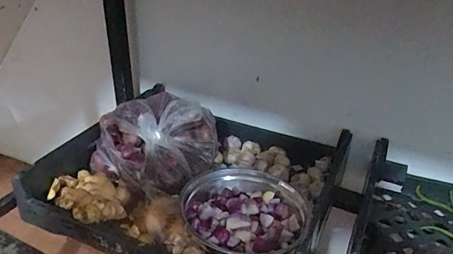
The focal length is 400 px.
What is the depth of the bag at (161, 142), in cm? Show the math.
Opposite edges: (95, 142), (218, 142)
True size ≈ 27.0 cm
Size in the image = 218 − 95 = 123 px
Distance = focal length × true size / size in the image = 400 × 27.0 / 123 = 87.8 cm
